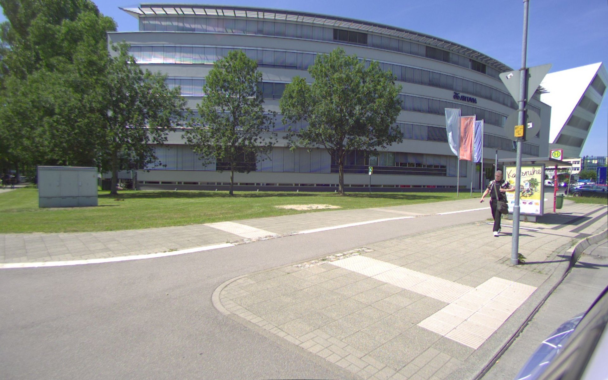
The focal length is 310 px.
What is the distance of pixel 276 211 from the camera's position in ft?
39.9

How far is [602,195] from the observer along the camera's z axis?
27698 millimetres

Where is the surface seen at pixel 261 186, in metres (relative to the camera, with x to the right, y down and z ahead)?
(-4.18, 0.08, 34.04)

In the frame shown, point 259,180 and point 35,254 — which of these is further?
point 259,180

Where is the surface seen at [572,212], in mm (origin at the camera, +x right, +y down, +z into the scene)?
(13542, 1221, 15622)

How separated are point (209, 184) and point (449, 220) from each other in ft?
89.1

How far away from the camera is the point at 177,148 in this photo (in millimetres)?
33530

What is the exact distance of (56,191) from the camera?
1296cm

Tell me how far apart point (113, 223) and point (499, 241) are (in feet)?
33.2

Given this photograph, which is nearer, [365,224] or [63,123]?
[365,224]

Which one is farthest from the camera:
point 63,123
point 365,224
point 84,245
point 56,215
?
point 63,123

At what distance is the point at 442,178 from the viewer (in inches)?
1596

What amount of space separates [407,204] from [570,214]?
7.21 metres

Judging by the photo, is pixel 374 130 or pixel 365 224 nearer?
pixel 365 224

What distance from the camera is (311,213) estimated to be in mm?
11866

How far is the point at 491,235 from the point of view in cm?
828

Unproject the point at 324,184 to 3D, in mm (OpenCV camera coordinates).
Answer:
(2739, -254, 35124)

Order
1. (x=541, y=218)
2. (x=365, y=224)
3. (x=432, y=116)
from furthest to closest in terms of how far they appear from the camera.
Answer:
1. (x=432, y=116)
2. (x=541, y=218)
3. (x=365, y=224)

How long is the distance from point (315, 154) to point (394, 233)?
89.0ft

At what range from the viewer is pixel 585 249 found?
7.74 m

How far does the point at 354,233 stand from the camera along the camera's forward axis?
8.22 m

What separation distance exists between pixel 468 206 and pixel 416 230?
33.7 feet

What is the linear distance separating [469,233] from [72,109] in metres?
24.2
